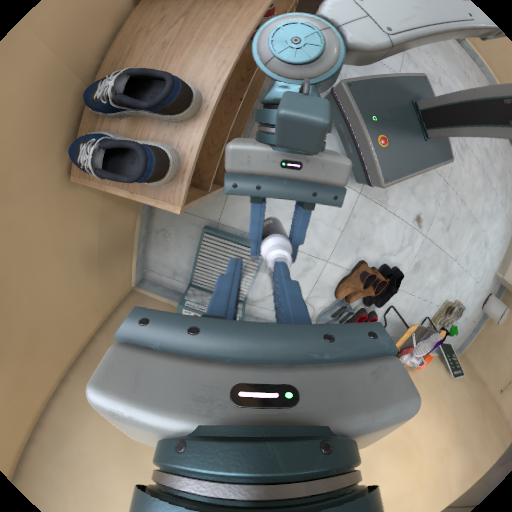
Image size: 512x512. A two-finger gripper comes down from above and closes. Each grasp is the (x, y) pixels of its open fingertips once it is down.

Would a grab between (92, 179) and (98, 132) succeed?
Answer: No

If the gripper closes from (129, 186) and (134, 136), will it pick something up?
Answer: Yes

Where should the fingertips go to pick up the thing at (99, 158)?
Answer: [[117, 185], [127, 134]]

